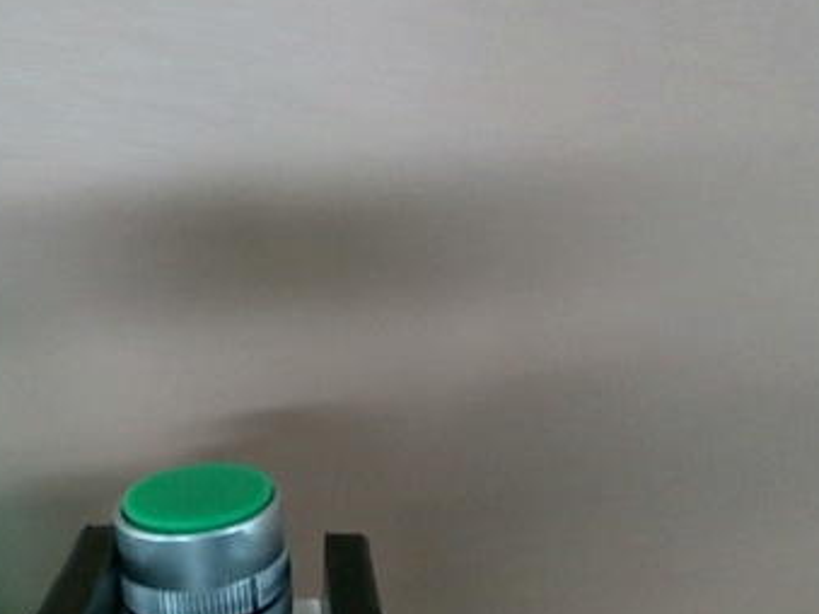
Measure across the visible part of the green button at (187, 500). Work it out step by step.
Physical size ≈ 2.4 cm
Edge pixels: (123, 511), (274, 486)
Size in the image = √((274 − 123)² + (511 − 486)²) = 153 px
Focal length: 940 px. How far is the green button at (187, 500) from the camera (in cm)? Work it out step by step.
Distance = focal length × physical size / size in the image = 940 × 2.4 / 153 = 14.7 cm
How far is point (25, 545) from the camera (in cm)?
21.7
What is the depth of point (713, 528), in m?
0.22
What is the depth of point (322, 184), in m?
0.21
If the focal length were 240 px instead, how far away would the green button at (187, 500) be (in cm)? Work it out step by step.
Distance = focal length × physical size / size in the image = 240 × 2.4 / 153 = 3.8 cm
